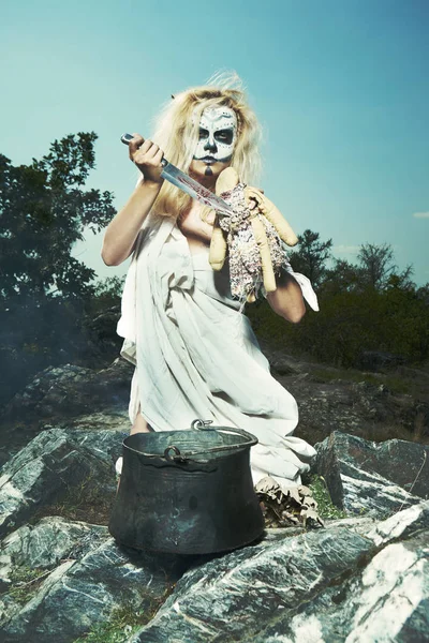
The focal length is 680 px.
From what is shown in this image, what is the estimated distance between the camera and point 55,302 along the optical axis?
29.8 ft

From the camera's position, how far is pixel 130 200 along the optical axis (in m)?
3.32

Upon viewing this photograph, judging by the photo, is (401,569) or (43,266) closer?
(401,569)

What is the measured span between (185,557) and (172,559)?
0.06 meters

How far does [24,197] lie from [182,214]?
5.79 metres

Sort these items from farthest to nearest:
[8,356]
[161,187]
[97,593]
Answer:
[8,356], [161,187], [97,593]

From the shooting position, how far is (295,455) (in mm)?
3580

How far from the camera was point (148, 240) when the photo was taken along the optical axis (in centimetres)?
350

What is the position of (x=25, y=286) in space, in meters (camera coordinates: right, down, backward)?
(-2.47, -0.45, -8.92)

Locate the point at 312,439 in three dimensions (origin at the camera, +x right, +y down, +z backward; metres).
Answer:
(0.85, 1.02, -5.91)

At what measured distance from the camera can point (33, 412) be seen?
23.9 ft

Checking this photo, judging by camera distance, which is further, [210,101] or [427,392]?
[427,392]

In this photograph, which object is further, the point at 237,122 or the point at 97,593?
the point at 237,122

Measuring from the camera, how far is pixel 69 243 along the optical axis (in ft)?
29.1

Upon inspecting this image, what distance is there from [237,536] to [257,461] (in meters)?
0.73

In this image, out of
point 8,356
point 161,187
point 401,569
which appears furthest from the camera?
point 8,356

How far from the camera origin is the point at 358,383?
8.02 metres

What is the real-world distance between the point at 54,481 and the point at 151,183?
6.20 ft

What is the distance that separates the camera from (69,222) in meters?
8.90

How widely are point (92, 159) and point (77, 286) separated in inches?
65.1

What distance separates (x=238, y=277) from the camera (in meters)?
3.28

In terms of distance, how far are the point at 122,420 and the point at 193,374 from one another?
263cm

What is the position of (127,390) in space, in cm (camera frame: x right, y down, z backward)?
(-91, 72, -716)
